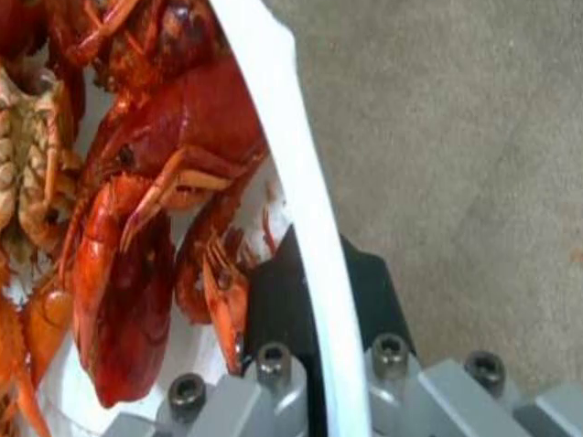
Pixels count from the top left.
[INFO] estimated depth of point 396,54: 69 cm.
[INFO] straight-line distance point 474,87 to point 396,54: 12 cm.
[INFO] point 474,87 z distance from camera: 66 cm.
[INFO] measured depth of point 477,145: 66 cm.
[INFO] measured distance point 549,177 to point 477,145: 10 cm.
[INFO] point 549,177 range from camera: 63 cm.
[INFO] point 500,304–point 542,101 distance: 22 cm.
